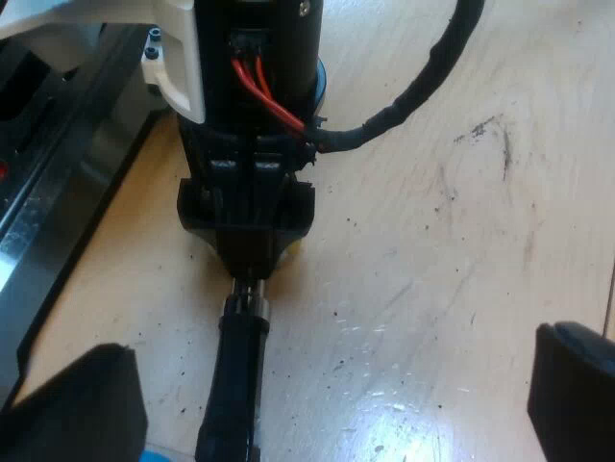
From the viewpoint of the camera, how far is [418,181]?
348mm

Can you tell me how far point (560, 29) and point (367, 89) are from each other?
14.0 cm

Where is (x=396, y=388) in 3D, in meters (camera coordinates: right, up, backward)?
(0.041, -0.072, -0.296)

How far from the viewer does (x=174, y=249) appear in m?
0.334

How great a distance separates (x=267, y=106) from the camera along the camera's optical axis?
0.207m

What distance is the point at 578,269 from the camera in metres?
0.321

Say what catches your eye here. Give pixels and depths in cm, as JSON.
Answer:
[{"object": "espresso machine", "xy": [38, 212], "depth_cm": 28.6}]

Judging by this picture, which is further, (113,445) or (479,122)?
(479,122)

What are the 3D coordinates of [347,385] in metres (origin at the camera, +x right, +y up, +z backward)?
(0.016, -0.071, -0.298)

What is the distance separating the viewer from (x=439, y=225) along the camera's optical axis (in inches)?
13.20

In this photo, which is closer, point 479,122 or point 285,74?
point 285,74

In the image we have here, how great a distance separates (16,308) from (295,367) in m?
0.138

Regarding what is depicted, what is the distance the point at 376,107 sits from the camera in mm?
373

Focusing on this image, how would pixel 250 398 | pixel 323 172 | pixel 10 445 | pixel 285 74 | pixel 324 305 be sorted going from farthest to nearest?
pixel 323 172 → pixel 324 305 → pixel 250 398 → pixel 285 74 → pixel 10 445

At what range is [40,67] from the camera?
0.323 metres

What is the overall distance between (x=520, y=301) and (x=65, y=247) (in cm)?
24.1

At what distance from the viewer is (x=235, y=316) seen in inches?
11.55

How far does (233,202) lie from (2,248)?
4.92 inches
